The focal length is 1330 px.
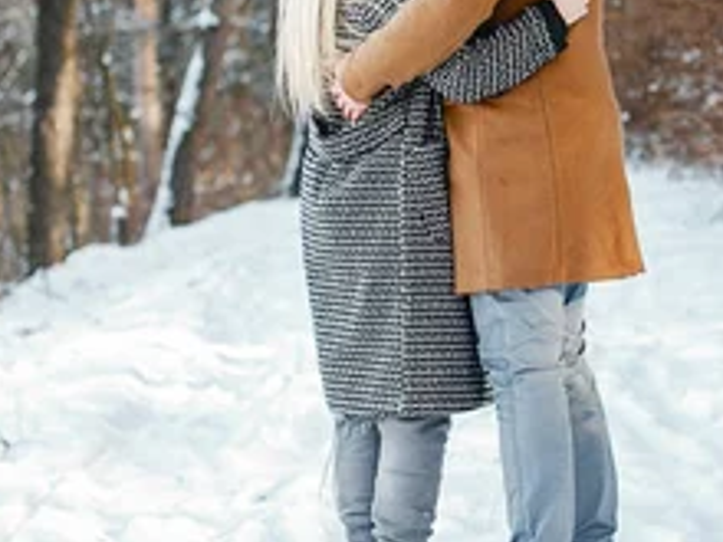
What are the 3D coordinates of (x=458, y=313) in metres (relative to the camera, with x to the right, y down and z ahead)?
(0.21, 0.09, 2.87)

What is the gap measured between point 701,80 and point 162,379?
238 inches

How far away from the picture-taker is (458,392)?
9.44 ft

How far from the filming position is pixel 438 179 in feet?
9.27

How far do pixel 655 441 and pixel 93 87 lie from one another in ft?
69.9

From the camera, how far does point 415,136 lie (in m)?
2.83

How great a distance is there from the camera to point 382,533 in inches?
119

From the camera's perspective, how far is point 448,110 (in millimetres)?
2810

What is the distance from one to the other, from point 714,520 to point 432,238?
132cm

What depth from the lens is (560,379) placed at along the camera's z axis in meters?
2.79

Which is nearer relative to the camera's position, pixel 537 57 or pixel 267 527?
pixel 537 57

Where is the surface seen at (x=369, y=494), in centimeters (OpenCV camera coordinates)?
(2, 51, 310)

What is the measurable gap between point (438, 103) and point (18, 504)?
2.15 m

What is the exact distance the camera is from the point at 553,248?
269 centimetres

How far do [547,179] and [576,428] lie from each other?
1.94 feet

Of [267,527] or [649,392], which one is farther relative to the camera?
[649,392]

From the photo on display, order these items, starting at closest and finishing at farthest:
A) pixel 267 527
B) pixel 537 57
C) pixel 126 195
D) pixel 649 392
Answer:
pixel 537 57 < pixel 267 527 < pixel 649 392 < pixel 126 195

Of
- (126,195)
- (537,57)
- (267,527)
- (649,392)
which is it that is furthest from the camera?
(126,195)

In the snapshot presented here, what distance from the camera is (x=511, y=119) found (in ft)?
8.87

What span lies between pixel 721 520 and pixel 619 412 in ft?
3.67

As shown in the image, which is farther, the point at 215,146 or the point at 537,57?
the point at 215,146

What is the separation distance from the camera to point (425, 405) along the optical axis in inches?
113

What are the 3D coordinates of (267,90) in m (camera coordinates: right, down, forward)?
(-1.64, -3.21, 23.64)
